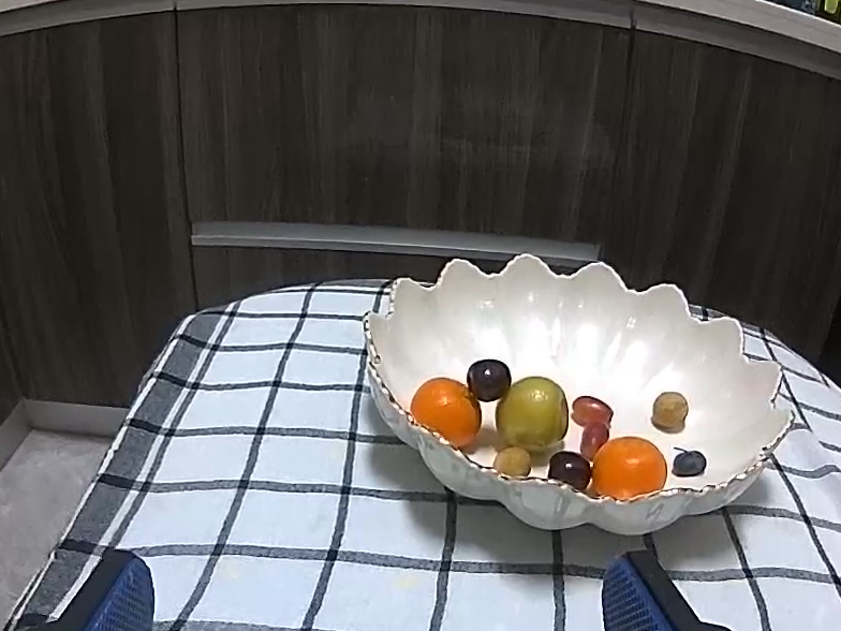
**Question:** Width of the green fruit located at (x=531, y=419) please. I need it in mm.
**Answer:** about 45mm

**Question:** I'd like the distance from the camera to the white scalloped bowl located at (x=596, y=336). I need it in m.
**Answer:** about 0.509m

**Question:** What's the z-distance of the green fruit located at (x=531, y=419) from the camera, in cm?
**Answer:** about 38.9cm

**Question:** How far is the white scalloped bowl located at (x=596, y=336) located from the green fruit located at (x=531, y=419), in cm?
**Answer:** about 15.7cm

